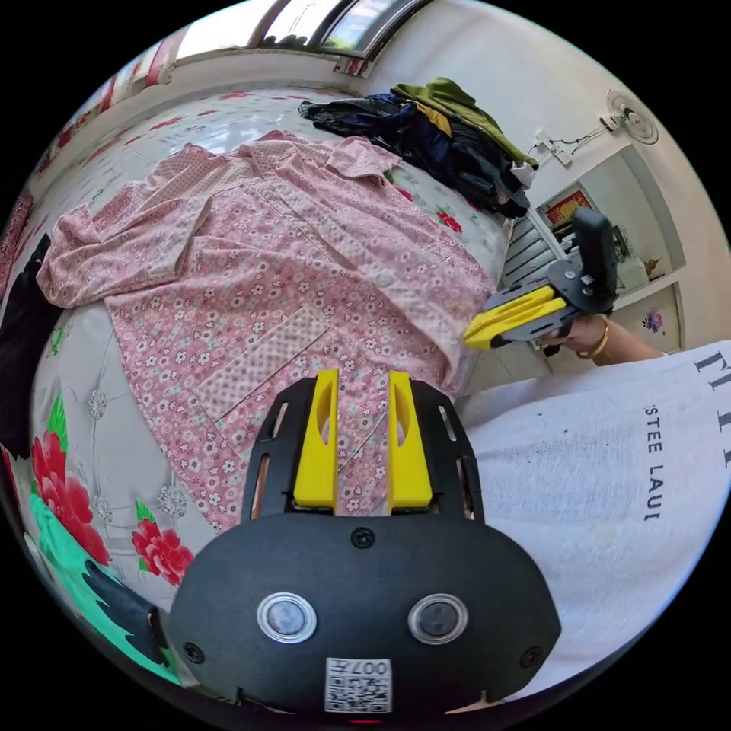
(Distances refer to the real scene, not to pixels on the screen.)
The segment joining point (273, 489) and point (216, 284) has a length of 11 inches.
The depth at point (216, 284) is 9 inches.
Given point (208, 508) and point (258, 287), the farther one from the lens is point (258, 287).
